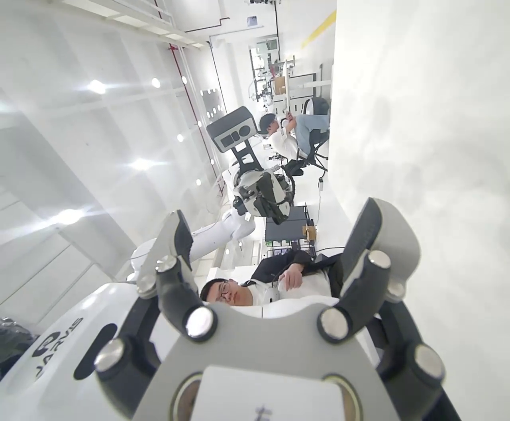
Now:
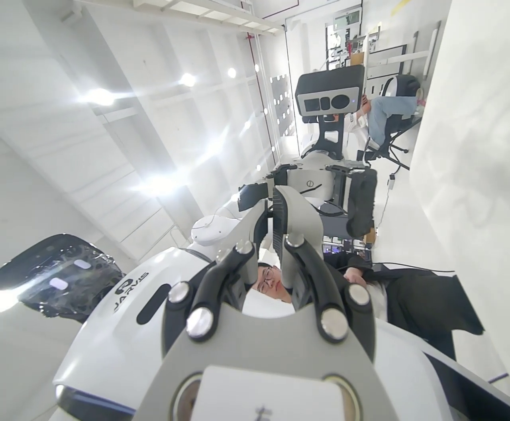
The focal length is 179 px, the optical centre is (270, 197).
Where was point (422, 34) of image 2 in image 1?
[325, 67]
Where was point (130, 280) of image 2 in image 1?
[56, 334]
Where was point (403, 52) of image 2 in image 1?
[314, 79]
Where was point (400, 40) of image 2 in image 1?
[310, 68]
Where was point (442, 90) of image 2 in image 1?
[337, 117]
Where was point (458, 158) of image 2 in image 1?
[352, 165]
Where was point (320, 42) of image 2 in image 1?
[246, 61]
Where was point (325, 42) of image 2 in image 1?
[251, 63]
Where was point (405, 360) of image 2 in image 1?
hidden
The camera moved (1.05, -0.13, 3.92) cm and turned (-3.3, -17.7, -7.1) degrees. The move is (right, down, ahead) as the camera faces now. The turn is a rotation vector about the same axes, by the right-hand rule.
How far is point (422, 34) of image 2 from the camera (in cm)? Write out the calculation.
Same point in image 1: (325, 67)
Lens distortion: small
Without the rotation = (325, 67) rotated by (3.3, 17.7, 7.1) degrees = (421, 37)
Disparity in y = 37 - 34 = 3 px, too small to triangulate
Estimated depth ~ 215.4 cm
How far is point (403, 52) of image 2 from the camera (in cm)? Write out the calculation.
Same point in image 1: (314, 79)
Lens distortion: small
Without the rotation = (314, 79) rotated by (3.3, 17.7, 7.1) degrees = (403, 55)
Disparity in y = 55 - 52 = 3 px, too small to triangulate
Estimated depth ~ 263.7 cm
